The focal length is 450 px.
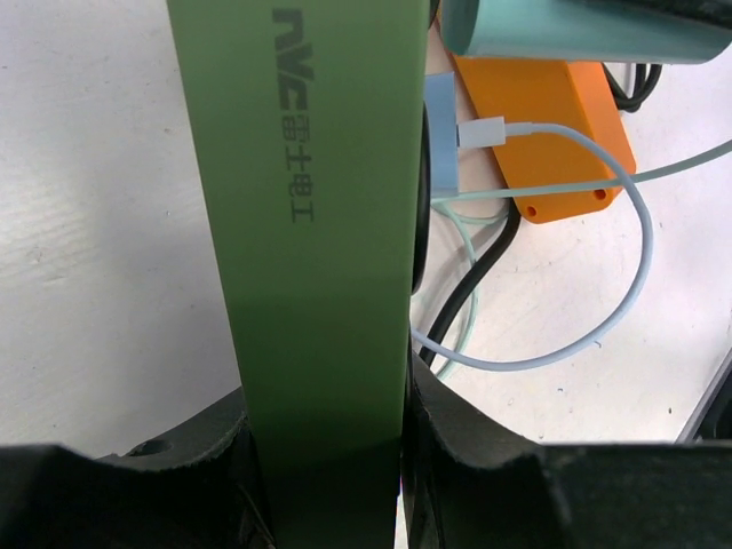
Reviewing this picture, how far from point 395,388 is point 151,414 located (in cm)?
9.9

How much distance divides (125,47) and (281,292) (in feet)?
0.398

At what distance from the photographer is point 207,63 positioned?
55 mm

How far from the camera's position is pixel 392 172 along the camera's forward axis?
0.065 m

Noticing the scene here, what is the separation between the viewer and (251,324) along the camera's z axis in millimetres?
73

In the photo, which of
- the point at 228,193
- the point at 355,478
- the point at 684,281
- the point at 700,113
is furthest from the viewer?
the point at 700,113

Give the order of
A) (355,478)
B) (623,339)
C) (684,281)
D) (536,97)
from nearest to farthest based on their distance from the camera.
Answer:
(355,478) → (536,97) → (623,339) → (684,281)

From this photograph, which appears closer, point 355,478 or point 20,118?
point 355,478

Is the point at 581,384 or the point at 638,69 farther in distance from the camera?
the point at 638,69

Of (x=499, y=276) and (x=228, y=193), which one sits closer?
(x=228, y=193)

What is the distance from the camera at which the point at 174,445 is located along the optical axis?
0.236 feet

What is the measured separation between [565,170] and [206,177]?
0.604 feet

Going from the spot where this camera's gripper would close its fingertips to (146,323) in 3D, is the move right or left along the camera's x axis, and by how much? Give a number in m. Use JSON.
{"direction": "left", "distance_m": 0.064}

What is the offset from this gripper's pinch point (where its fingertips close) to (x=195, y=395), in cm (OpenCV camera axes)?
(-5.2, 1.5, 0.1)

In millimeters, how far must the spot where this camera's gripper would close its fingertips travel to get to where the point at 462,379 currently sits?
94

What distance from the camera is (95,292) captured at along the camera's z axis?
0.439ft

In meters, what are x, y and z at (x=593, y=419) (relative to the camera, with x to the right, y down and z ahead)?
(0.144, 0.092, 0.290)

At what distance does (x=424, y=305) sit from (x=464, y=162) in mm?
77

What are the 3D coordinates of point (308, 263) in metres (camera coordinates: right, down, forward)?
(-0.010, -0.002, 0.069)

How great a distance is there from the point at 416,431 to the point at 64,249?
11.4 centimetres

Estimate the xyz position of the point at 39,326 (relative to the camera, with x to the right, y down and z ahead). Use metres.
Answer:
(-0.095, 0.014, 0.126)

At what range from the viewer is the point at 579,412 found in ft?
0.920

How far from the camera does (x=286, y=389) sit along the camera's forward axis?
0.259ft

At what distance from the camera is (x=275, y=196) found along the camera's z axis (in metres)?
0.064

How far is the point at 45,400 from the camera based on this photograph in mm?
126

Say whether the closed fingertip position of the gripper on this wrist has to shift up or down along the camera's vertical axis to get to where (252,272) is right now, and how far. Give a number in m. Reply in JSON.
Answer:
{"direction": "up", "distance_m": 0.025}
